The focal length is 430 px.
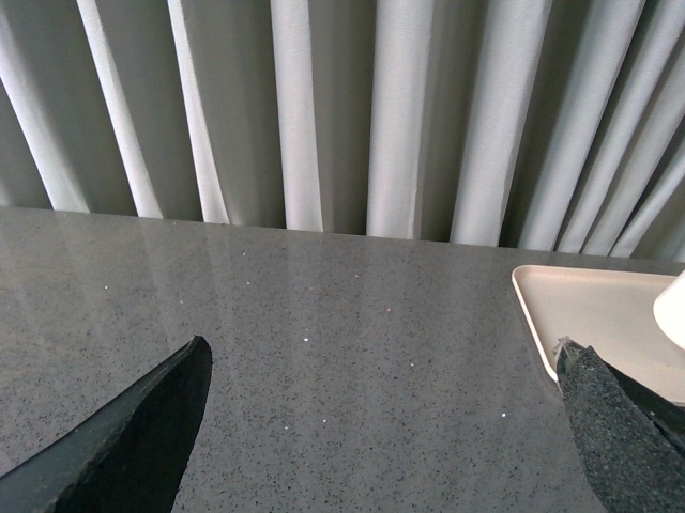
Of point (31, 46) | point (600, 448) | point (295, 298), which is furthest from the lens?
point (31, 46)

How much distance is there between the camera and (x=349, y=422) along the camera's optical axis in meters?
0.374

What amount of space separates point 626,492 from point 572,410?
0.058ft

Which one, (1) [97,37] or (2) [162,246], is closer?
(1) [97,37]

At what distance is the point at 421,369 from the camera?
43.0 cm

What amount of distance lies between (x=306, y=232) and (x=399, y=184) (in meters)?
0.166

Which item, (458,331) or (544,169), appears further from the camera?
(544,169)

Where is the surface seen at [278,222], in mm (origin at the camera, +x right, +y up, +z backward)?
(-107, 68, -729)

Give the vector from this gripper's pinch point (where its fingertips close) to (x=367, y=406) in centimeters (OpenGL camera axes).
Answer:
(1.5, -11.0, -28.7)

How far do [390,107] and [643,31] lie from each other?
0.288 m

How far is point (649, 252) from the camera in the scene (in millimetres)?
637

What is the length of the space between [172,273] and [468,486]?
1.436ft

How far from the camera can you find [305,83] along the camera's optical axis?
540mm

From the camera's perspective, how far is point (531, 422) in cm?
37.8

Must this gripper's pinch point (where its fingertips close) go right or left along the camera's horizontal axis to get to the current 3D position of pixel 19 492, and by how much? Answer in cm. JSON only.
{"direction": "left", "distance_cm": 5.2}

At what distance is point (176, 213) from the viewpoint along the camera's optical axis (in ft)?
2.373

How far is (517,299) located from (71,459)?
538 millimetres

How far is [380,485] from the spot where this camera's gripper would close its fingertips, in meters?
0.271

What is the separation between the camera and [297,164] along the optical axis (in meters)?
0.615

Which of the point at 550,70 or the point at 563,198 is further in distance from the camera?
the point at 563,198

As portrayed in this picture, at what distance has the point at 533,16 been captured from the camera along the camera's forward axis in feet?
1.526

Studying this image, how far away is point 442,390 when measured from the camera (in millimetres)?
407

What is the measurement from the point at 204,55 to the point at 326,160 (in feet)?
0.676

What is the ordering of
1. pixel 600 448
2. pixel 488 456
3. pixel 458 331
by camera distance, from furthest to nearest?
pixel 458 331, pixel 488 456, pixel 600 448

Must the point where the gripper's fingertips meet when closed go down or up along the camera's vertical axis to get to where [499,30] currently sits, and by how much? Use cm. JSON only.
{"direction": "up", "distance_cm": 29.2}

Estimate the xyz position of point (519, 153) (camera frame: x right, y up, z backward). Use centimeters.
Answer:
(25.2, 15.5, -60.2)

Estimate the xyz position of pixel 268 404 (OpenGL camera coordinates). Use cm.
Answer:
(-6.7, -12.9, -38.7)
